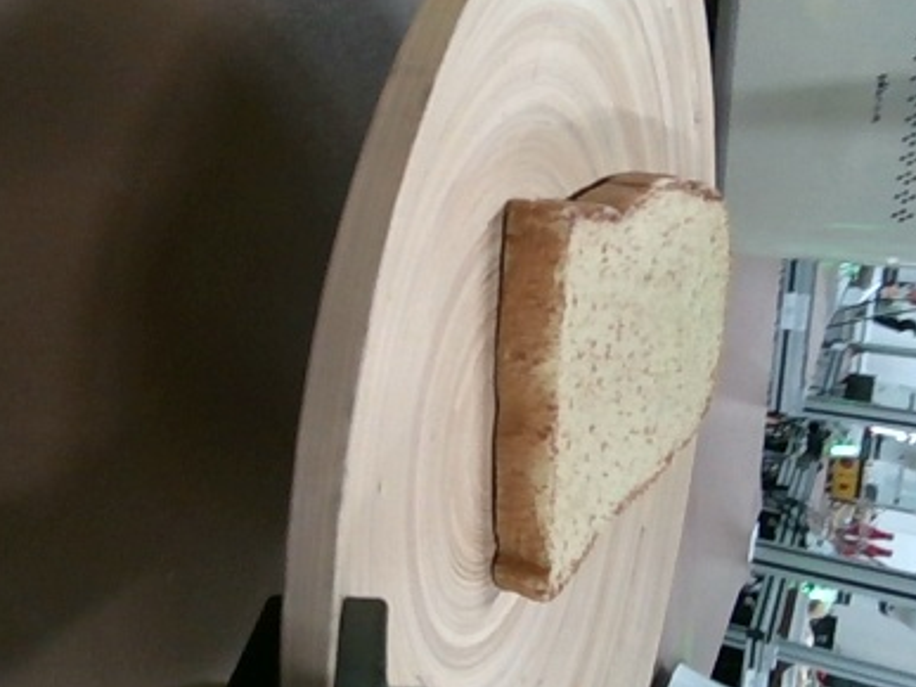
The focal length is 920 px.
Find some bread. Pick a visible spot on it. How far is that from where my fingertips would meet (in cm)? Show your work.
Where the fingertips would meet: at (319, 686), depth: about 16.4 cm
Bread: at (614, 271), depth: about 25.7 cm
Forward = object depth - fingertip depth = 25.7 - 16.4 = 9.3 cm
Right of the fingertips: about 7.7 cm
Down from the fingertips: about -8.1 cm
Total distance = sqrt(forward^2 + right^2 + down^2) = sqrt(9.3^2 + 7.7^2 + (-8.1)^2) = 14.5 cm
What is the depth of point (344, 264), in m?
0.13
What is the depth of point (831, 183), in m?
0.66
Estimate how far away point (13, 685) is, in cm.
18.4
